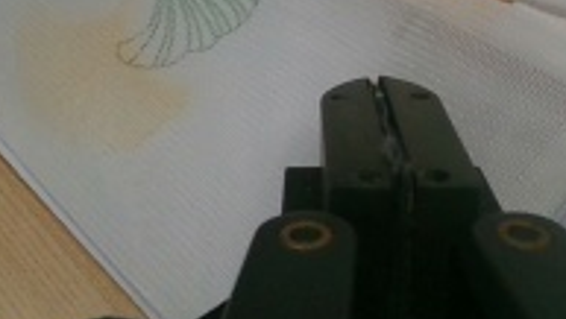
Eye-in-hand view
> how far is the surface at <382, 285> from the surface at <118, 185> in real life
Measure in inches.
3.0
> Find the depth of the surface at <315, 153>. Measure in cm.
11.7
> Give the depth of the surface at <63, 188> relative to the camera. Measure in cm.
14.3
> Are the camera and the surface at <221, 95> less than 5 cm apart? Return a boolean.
False
